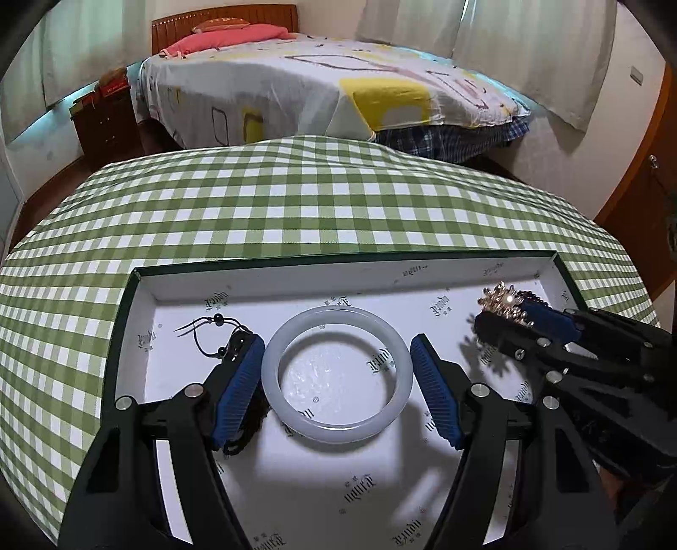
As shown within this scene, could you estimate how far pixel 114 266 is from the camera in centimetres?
15.9

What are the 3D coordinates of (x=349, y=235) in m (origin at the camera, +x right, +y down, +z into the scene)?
(0.009, -0.029, 0.203)

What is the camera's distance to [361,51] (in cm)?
70.9

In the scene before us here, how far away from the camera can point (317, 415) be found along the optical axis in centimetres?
12.2

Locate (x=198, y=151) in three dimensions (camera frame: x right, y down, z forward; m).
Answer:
(-0.183, -0.159, 0.278)

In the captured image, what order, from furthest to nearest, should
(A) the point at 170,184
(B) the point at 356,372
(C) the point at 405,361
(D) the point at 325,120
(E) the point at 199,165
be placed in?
(D) the point at 325,120
(E) the point at 199,165
(A) the point at 170,184
(B) the point at 356,372
(C) the point at 405,361

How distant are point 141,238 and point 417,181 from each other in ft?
0.876

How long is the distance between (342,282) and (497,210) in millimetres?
210

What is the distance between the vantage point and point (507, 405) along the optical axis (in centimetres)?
6.2

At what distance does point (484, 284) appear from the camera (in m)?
0.185

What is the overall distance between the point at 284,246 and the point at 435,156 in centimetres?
46.3

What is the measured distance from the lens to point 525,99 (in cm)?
93.6

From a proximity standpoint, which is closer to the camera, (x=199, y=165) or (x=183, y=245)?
(x=183, y=245)

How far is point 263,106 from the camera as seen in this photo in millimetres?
396

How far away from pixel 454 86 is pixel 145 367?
0.980 m

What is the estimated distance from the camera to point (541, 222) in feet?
0.840

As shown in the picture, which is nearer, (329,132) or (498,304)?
(498,304)

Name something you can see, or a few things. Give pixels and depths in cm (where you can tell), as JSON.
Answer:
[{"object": "black cord necklace", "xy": [211, 327]}, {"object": "bed", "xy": [322, 84], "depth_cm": 29.9}, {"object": "dark wooden nightstand", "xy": [105, 122]}, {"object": "shallow white-lined box", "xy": [296, 283], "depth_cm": 15.2}, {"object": "green checked cloth", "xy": [322, 203], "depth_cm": 22.1}, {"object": "white jade bangle", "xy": [336, 374]}]
